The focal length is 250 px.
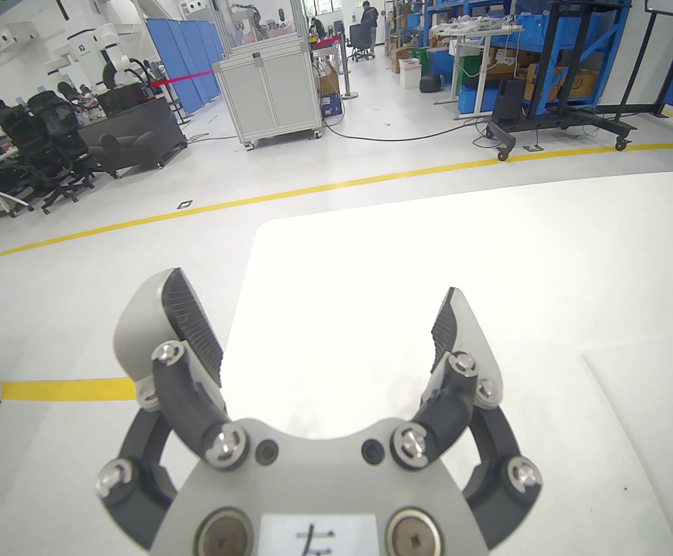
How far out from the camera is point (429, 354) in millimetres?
261

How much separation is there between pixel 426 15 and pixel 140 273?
6.308 meters

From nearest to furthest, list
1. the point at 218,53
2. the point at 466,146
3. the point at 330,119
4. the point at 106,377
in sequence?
the point at 106,377 < the point at 466,146 < the point at 330,119 < the point at 218,53

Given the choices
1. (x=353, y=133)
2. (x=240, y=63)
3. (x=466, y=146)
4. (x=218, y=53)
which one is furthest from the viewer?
(x=218, y=53)

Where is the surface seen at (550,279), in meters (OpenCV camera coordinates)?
(0.274, 0.002, 0.295)

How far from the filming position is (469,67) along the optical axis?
8.859 ft

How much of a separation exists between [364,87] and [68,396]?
5.526m

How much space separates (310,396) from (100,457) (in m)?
1.174

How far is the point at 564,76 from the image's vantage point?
1916mm

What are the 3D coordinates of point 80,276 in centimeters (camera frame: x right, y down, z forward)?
(-178.5, -1.2, 171.4)

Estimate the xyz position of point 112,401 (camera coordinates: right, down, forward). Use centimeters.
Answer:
(-92.4, 53.2, 101.9)

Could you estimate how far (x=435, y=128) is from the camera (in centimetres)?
250.1

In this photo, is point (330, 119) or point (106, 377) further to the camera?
point (330, 119)

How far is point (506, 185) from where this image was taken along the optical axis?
1613 millimetres

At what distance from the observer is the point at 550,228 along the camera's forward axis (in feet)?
1.149

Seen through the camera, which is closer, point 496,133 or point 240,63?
point 496,133

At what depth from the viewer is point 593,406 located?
20.1 centimetres

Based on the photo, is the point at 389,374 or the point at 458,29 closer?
the point at 389,374

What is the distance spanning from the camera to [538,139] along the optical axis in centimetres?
200.0

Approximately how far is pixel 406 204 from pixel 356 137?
2659 mm

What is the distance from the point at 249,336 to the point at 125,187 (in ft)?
11.791

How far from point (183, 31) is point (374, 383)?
7998 mm

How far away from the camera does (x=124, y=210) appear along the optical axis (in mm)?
2382
